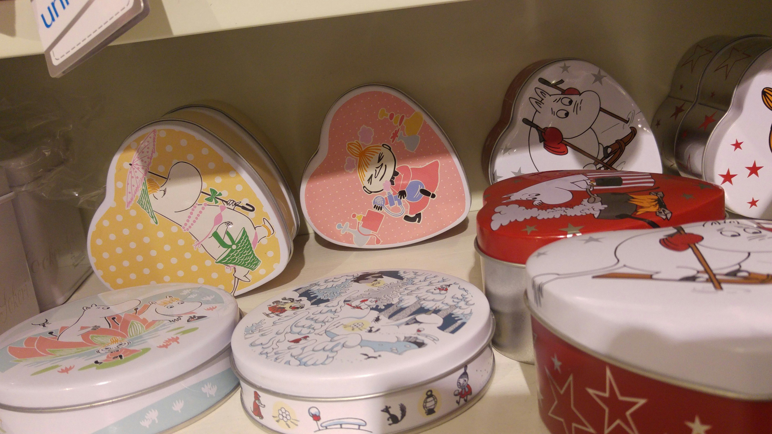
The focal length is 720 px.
width (the pink polka dot tin at pixel x=382, y=173):
13 cm
the round tin at pixel x=366, y=353 long side:
14 cm
estimated width of the red tin with gold stars at pixel x=571, y=216:
15 cm
farther target (the red tin with gold stars at pixel x=571, y=216, the yellow polka dot tin at pixel x=194, y=205):
The yellow polka dot tin
the yellow polka dot tin at pixel x=194, y=205 width estimate:
13 cm
farther object (the round tin at pixel x=366, y=353 | the pink polka dot tin at pixel x=382, y=173):
The pink polka dot tin
